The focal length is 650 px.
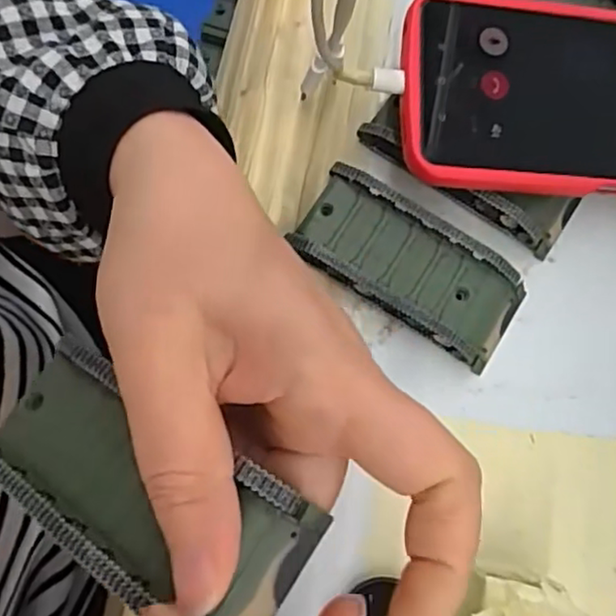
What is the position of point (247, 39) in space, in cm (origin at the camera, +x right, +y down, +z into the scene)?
(-2.8, -12.8, 30.5)

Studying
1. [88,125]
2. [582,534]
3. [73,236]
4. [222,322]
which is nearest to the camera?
[222,322]

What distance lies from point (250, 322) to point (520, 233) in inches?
6.48

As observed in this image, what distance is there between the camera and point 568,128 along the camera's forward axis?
0.866 feet

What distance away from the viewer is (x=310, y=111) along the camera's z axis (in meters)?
0.291

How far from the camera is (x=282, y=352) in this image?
15.3 cm

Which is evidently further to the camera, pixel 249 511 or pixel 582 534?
pixel 582 534

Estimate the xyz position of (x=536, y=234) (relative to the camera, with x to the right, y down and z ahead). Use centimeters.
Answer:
(9.8, -3.2, 27.6)

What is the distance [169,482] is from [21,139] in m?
0.119

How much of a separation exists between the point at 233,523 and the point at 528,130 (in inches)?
7.71

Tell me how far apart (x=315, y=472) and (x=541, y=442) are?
0.441 ft

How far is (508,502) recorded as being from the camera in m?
0.265

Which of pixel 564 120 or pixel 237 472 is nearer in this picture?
pixel 237 472

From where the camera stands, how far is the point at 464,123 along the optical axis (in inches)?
10.21

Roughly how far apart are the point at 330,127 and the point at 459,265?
0.283 ft

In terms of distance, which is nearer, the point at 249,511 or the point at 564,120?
the point at 249,511

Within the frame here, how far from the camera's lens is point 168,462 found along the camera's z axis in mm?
152

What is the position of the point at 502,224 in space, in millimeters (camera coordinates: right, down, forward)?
(84, -36, 279)

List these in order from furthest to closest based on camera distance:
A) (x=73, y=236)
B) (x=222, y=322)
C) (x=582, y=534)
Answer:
(x=582, y=534)
(x=73, y=236)
(x=222, y=322)

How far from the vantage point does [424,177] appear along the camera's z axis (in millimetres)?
260

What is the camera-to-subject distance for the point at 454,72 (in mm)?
263

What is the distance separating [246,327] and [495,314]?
14.9 centimetres

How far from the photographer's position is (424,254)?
0.270m
